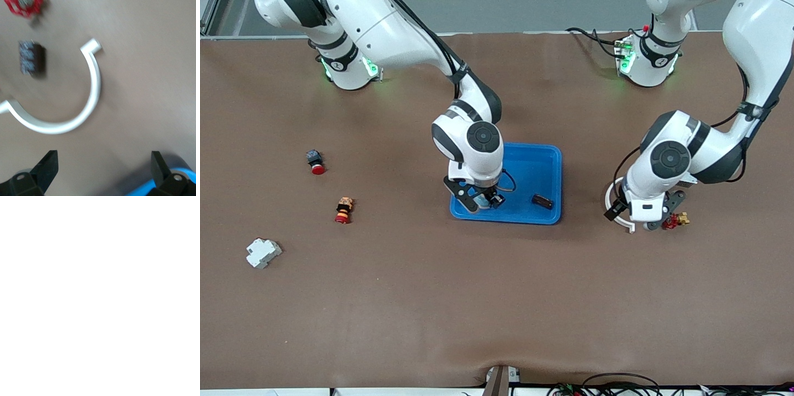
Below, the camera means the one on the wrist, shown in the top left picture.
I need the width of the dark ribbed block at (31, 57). 3.7 centimeters.
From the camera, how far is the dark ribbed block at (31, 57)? 23.0 centimeters.
